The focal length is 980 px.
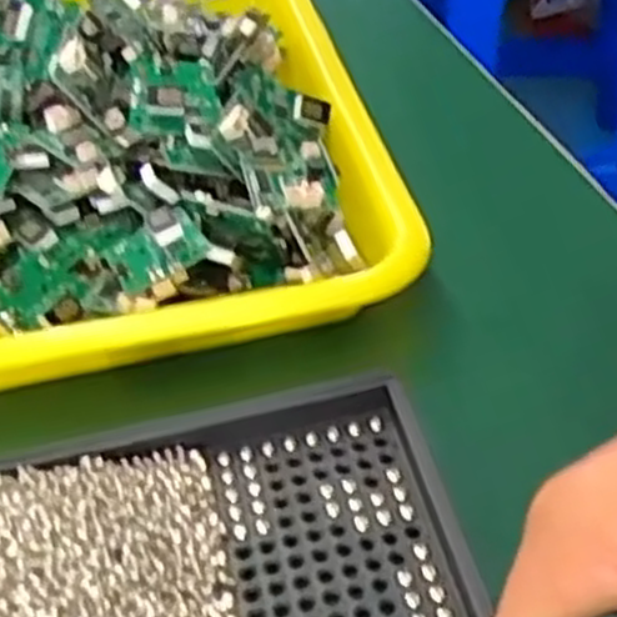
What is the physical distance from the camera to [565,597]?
0.17 metres

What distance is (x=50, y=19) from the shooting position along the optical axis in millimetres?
350

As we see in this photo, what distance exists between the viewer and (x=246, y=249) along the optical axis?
322mm

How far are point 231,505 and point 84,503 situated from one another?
0.04m

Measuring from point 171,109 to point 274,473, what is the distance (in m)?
0.14

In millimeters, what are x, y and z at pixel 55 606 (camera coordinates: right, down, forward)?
(-56, 67, 222)

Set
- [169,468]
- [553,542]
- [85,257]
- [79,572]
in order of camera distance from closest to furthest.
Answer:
[553,542], [79,572], [169,468], [85,257]

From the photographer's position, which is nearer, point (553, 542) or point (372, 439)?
point (553, 542)

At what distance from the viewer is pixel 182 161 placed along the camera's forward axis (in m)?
0.33

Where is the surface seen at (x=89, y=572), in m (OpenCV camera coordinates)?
(-0.050, 0.061, 0.228)

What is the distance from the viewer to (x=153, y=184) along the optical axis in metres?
0.32

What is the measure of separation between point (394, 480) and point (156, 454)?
0.06 metres

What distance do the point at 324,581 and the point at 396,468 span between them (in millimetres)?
37

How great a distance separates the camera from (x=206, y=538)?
0.24 meters

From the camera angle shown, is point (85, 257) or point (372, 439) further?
point (85, 257)

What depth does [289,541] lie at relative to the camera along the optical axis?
241mm

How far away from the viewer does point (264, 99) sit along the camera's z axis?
1.127 feet

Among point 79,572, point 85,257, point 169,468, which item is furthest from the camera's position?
point 85,257

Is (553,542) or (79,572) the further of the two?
(79,572)

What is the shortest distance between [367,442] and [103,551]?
0.07 meters

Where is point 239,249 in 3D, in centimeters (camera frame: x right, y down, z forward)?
(-2.2, -1.9, 32.2)

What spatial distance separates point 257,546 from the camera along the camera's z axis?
9.45 inches

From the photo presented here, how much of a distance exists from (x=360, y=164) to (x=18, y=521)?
16.8 cm
